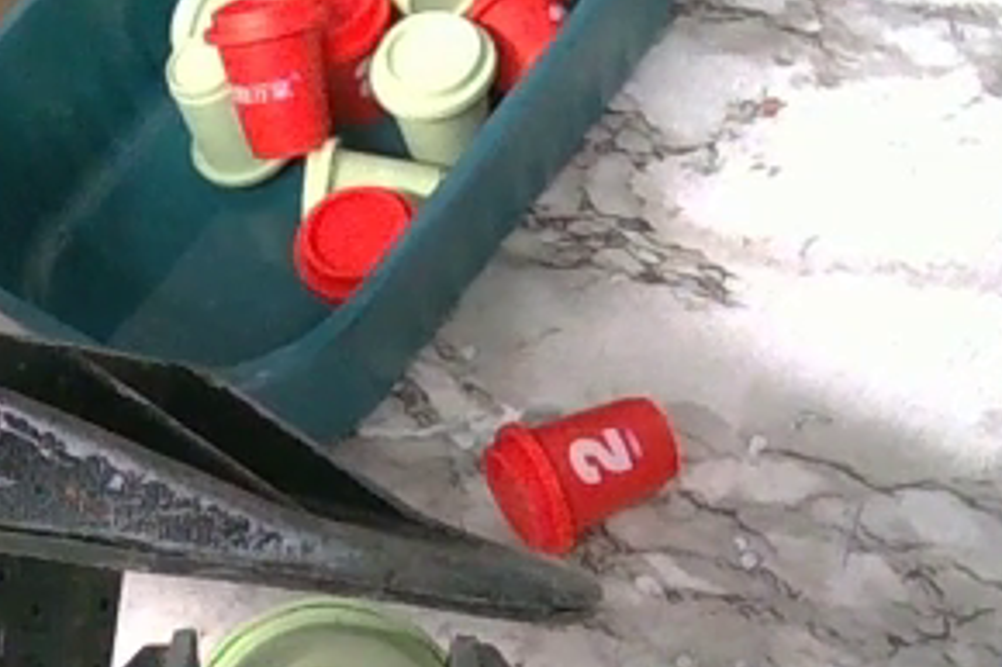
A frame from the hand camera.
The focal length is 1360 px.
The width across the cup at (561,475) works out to 2.8 cm.
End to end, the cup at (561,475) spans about 4.8 cm.
